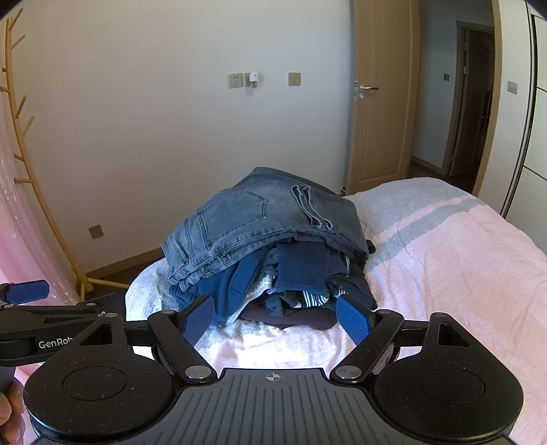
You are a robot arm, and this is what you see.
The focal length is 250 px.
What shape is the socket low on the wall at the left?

It looks roughly square.

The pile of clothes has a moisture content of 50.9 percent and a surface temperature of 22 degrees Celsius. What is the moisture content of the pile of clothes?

The pile of clothes has a moisture content of 50.9 percent.

Can you tell how far the bed at (444, 260) is from the camera, in inches?

26.6 in.

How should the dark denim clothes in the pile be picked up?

Pinch a fold of the top garment and lift it slowly so the clothes beneath don't get dragged along.

Report the point-to-point distance between the bed at (444, 260) and the spot at pixel (391, 110). I need it in inches.

70.7 in.

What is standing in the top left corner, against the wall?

It is a wooden rack or stand with pegs sticking out of its pole.

